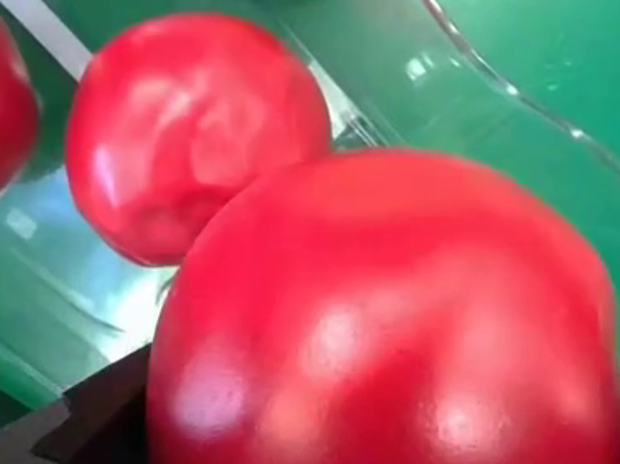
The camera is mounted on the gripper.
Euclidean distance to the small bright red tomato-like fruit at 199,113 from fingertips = 6.0cm.
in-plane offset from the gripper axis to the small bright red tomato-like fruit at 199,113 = Left 3.3cm; up 4.6cm.
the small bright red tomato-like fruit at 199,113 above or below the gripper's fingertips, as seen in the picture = Above.
